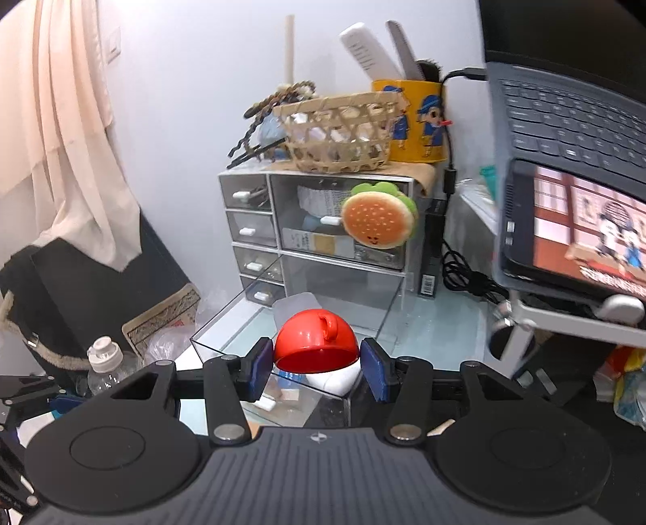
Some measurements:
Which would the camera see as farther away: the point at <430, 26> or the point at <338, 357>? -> The point at <430, 26>.
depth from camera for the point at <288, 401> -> 27.4 centimeters.
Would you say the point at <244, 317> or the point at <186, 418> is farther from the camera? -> The point at <244, 317>.
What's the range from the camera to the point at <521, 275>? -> 12.9 centimeters.
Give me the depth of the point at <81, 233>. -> 56.3 centimeters.
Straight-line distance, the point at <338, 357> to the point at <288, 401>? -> 16.8 centimeters.
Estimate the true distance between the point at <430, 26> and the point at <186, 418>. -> 51.5 centimeters.
